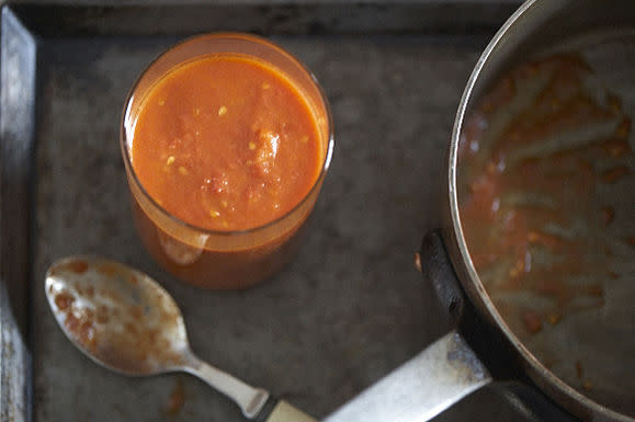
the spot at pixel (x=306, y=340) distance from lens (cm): 49.0
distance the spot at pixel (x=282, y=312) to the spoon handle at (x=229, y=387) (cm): 3.8
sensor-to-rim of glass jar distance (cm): 45.6
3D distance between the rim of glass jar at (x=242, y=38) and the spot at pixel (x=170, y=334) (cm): 12.0
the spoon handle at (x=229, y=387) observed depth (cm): 47.6
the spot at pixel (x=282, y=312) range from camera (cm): 49.3
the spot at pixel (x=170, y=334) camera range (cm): 48.3
